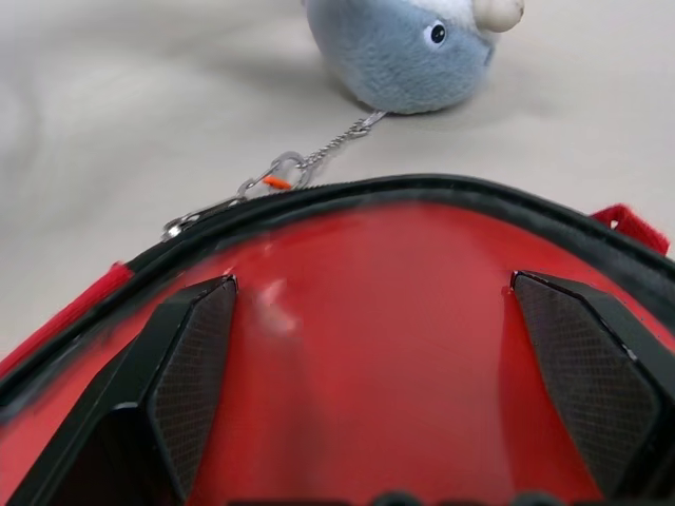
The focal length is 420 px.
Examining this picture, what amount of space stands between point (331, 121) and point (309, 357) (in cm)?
11.3

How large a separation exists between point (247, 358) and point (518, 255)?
7.8 cm

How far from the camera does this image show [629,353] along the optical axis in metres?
0.06

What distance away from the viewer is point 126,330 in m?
0.10

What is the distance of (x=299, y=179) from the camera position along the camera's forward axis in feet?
0.52

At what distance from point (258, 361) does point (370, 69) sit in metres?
0.13

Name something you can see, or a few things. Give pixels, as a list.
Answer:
- thin metal chain (316, 159)

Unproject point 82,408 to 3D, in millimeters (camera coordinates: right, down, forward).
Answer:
(-35, 22, 58)

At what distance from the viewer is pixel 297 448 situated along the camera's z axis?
83 millimetres

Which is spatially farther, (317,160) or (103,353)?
(317,160)

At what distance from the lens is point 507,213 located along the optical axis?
0.402ft

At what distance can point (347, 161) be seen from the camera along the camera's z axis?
0.16m

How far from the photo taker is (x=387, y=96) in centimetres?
17.4

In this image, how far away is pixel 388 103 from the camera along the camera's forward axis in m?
0.18

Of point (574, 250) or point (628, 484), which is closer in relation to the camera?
point (628, 484)

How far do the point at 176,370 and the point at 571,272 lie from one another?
0.10m

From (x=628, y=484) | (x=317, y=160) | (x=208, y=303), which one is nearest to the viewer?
(x=628, y=484)

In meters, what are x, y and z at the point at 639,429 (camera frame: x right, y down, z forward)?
(0.046, 0.026, 0.061)
